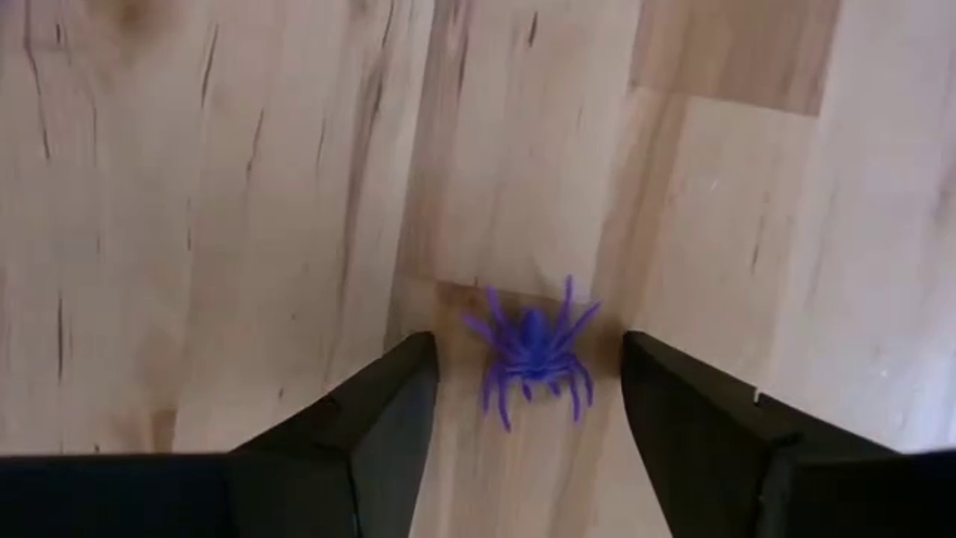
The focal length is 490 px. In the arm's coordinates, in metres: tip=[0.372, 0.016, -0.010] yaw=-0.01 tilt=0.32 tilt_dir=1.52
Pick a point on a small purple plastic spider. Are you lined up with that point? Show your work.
Small purple plastic spider: pixel (535, 359)
Where the gripper would land: (533, 350)
Error right in the picture ≈ 0.000 m
Error up in the picture ≈ -0.001 m
Picture right, in the arm's axes = (cos(yaw), sin(yaw)) = (cos(-0.01), sin(-0.01)) = (1.000, -0.010)
Picture up, in the arm's axes = (-sin(yaw), cos(yaw)) = (0.010, 1.000)
Move = error right × picture right + error up × picture up = 0.000 × (1.000, -0.010) + (-0.001) × (0.010, 1.000) = (0.000, -0.001) m
Goal = tip + move = (0.372, 0.016) + (0.000, -0.001) = (0.372, 0.015) m
Length of the move = √(0.000² + (-0.001)²) = 0.001 m
Lined up (within 0.02 m)? 0.001 < 0.02, so yes
